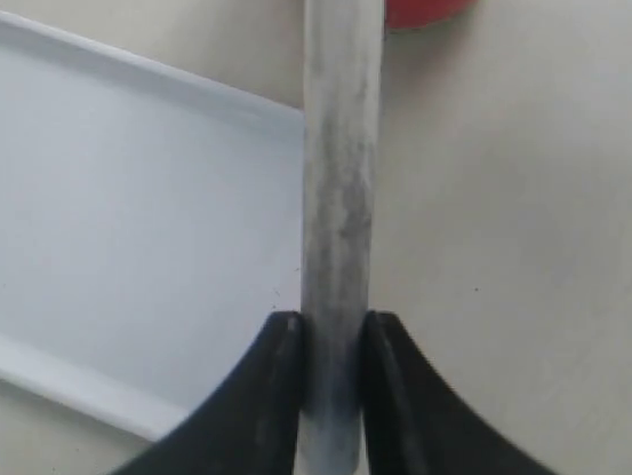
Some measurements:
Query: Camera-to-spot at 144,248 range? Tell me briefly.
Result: 32.5 cm, roughly.
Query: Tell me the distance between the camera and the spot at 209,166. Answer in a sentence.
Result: It's roughly 32.5 cm from the lens.
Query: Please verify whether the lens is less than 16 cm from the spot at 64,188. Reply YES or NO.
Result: NO
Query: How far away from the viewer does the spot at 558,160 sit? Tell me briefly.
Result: Roughly 30.8 cm.
